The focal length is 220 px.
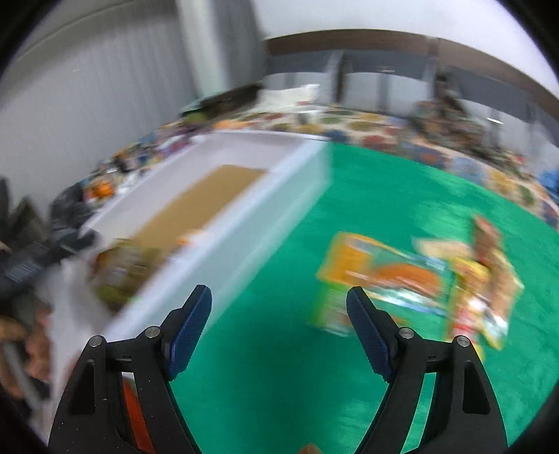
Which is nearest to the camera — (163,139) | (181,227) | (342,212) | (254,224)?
(254,224)

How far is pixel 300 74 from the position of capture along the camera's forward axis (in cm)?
115.1

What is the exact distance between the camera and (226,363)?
0.213m

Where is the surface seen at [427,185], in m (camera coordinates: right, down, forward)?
(0.332, -0.102, 0.382)

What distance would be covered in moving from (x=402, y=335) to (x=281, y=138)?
0.432 m

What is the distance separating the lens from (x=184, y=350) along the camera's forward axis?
0.071 meters

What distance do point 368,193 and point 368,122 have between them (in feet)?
2.425

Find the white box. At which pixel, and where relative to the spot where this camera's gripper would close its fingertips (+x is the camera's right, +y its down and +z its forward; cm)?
[252, 224], offset (-3.5, -4.7, 16.4)

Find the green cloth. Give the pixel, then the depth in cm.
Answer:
(384, 196), 37.7 cm

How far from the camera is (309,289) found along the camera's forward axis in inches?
10.61

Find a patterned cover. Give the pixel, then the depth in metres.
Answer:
(402,126), 0.831 metres

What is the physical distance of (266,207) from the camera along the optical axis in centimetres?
30.8

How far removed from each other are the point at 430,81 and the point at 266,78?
1175 mm

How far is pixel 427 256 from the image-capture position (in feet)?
0.846

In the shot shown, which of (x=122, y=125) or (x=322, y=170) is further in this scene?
(x=122, y=125)

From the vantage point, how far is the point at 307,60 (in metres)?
1.112

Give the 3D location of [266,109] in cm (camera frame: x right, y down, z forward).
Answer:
(-6.9, -82.6, 129.1)

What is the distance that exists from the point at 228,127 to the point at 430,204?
0.962 meters

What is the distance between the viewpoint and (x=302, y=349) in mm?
214

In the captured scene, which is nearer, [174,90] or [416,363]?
[416,363]
